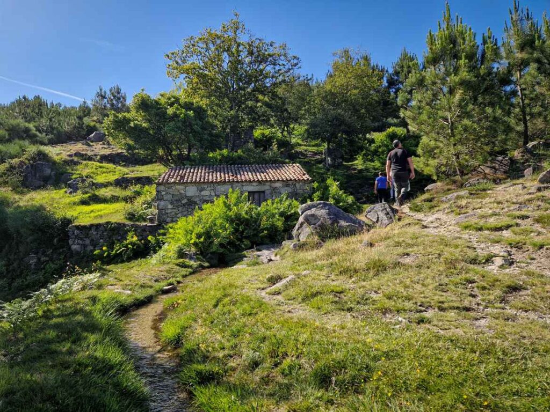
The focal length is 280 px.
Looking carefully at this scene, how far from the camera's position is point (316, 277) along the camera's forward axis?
607 centimetres

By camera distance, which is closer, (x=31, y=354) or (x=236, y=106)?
(x=31, y=354)

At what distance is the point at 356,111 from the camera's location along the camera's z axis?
2648cm

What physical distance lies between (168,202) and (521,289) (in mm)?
15012

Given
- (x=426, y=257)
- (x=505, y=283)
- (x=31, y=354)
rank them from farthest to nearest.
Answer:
(x=426, y=257) → (x=505, y=283) → (x=31, y=354)

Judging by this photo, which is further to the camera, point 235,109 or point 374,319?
point 235,109

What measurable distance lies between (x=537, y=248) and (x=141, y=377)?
732cm

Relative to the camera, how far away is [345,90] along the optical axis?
26812mm

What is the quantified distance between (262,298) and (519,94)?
1737cm

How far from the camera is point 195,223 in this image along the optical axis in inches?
441

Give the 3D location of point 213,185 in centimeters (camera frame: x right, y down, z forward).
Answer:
(-359, -121, 1638)

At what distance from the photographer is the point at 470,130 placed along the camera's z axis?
12.9 m

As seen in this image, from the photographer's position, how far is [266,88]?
998 inches

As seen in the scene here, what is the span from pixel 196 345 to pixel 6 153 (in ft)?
99.9

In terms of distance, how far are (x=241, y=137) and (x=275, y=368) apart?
25661 mm

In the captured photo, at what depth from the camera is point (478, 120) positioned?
13.4 metres

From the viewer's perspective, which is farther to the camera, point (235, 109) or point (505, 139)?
point (235, 109)

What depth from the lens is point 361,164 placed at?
2566 cm

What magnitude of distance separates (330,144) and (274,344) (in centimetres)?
2335

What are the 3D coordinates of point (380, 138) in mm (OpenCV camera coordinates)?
(9789, -6302, 26000)

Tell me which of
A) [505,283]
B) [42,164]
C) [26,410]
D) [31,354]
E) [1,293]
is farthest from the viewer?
[42,164]

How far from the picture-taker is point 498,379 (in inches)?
109

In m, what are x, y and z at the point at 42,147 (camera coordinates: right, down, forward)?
(-21.38, -5.40, 25.73)
